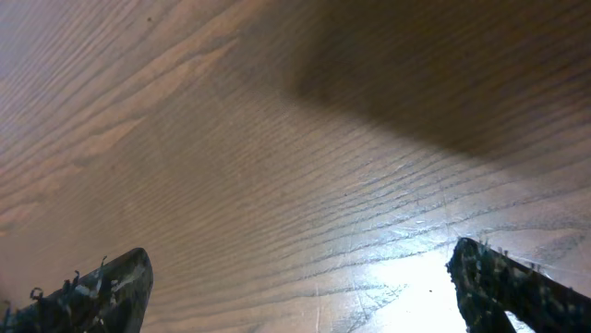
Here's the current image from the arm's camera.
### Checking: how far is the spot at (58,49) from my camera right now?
~26.7 cm

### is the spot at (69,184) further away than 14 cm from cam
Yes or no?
yes

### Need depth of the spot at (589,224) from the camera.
~13.5 cm

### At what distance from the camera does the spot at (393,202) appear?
~16.7 cm

